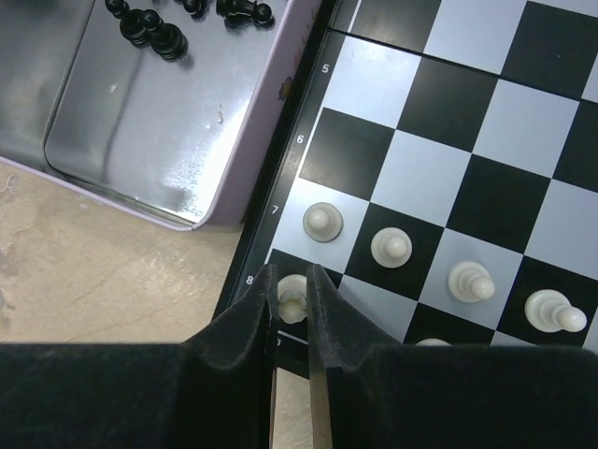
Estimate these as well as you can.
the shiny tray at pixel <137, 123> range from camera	20 centimetres
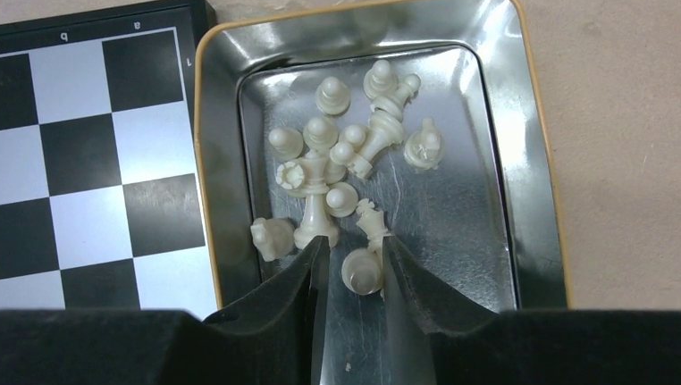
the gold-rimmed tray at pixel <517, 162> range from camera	15 centimetres
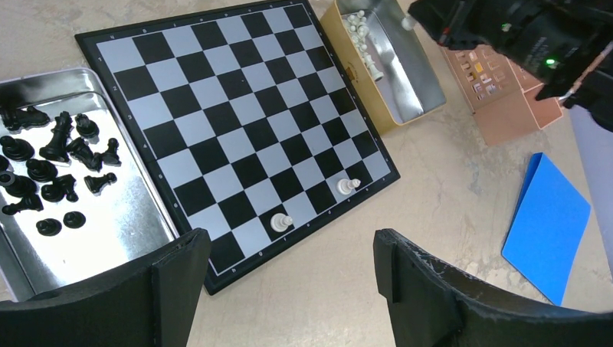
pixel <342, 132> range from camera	42 centimetres
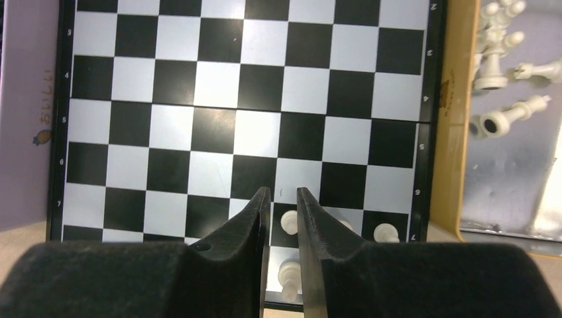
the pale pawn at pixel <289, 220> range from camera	20 centimetres
